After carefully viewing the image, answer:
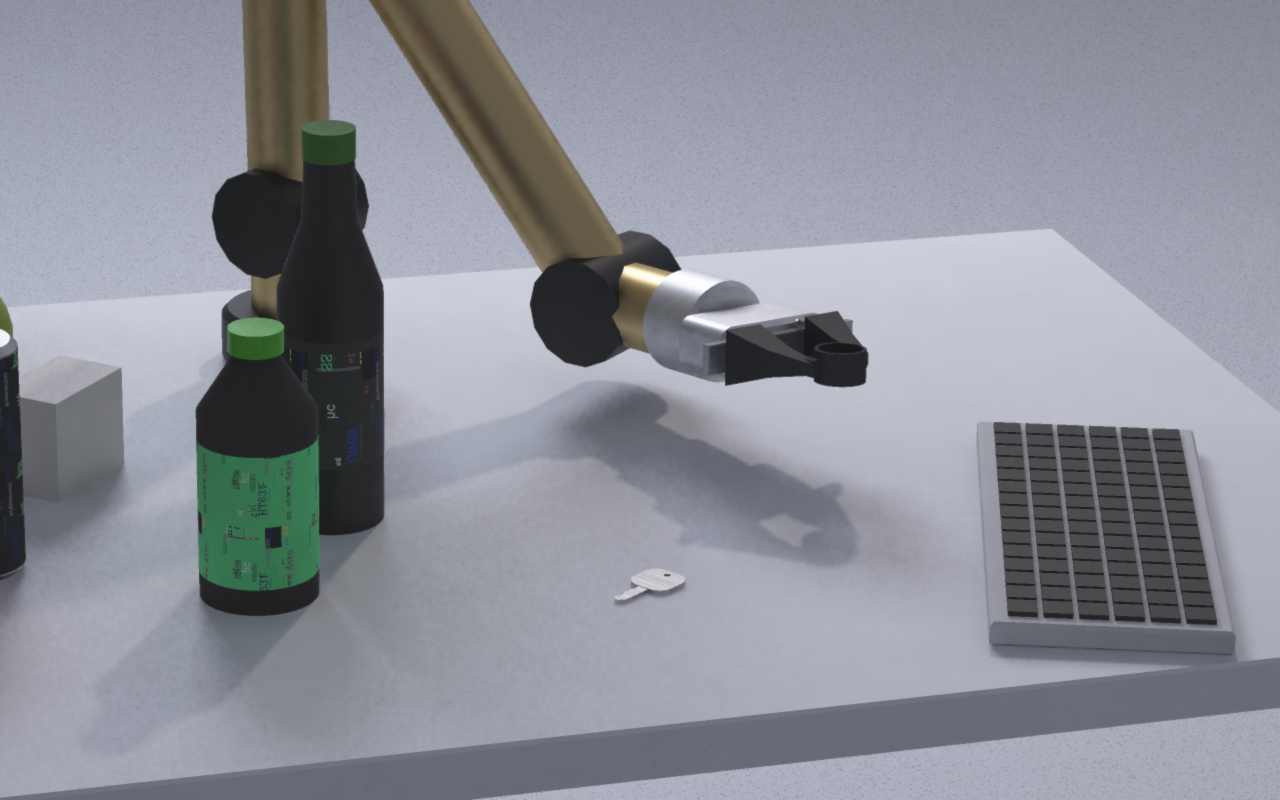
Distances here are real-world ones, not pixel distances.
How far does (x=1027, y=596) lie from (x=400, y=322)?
0.592m

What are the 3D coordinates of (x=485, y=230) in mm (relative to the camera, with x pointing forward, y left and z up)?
(4832, 193, 211)

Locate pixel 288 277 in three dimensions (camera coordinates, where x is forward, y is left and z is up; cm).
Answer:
(215.1, 19.5, 6.8)

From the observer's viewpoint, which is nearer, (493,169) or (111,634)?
(111,634)

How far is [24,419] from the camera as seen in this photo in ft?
7.273

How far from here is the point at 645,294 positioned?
7.666ft

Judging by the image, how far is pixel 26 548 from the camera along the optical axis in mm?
2163

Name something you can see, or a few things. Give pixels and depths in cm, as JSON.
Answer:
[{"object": "bottle", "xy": [337, 330], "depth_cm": 214.6}, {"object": "block", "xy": [70, 426], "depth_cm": 222.2}]

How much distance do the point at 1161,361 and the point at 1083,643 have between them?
46.2 cm

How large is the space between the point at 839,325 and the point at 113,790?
590 mm

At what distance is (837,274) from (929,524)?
0.441 meters

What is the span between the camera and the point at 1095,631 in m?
2.059

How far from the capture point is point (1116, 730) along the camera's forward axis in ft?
11.549

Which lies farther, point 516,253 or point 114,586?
point 516,253

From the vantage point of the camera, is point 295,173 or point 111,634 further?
point 295,173

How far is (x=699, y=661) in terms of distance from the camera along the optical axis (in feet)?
6.693

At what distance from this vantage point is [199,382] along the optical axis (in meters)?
2.414

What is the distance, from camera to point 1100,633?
2.059 metres
